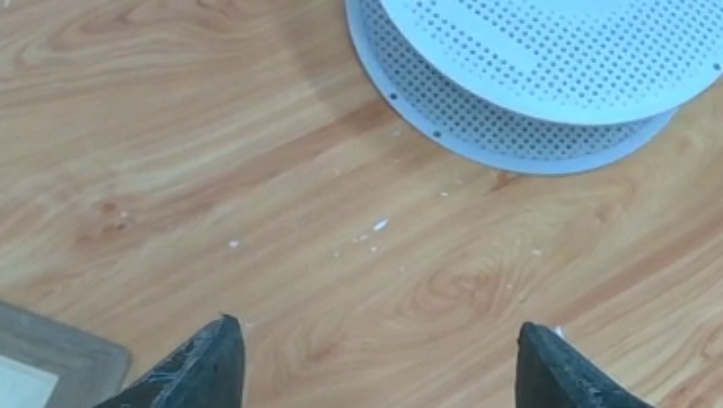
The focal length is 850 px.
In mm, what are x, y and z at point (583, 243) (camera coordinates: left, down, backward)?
(-111, 20, -421)

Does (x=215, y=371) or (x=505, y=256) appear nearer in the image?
(x=215, y=371)

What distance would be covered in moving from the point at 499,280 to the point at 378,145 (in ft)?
0.30

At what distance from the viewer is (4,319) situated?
329 mm

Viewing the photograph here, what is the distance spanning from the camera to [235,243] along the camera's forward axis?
15.32 inches

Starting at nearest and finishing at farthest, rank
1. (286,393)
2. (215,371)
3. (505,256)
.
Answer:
(215,371), (286,393), (505,256)

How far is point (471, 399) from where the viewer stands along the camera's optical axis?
1.219 feet

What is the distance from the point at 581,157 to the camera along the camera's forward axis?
0.43m

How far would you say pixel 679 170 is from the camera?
1.489ft

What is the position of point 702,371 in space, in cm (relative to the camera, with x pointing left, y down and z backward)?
(-16.4, 8.1, -39.8)

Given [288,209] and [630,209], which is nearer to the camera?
[288,209]

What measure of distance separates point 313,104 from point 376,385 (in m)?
0.15

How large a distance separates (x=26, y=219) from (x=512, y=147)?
229mm

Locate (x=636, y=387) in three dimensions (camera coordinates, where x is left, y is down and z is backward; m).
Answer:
(-0.128, 0.086, -0.388)

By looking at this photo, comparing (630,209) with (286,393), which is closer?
(286,393)

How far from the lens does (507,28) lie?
1.271 ft

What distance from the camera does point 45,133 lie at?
400 mm

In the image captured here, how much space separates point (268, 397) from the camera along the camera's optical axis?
357 millimetres

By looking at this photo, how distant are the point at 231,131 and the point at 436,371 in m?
0.15

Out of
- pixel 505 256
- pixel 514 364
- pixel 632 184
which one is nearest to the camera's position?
pixel 514 364

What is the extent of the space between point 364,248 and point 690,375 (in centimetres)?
16.7

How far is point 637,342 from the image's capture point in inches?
15.73

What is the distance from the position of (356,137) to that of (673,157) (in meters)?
0.17
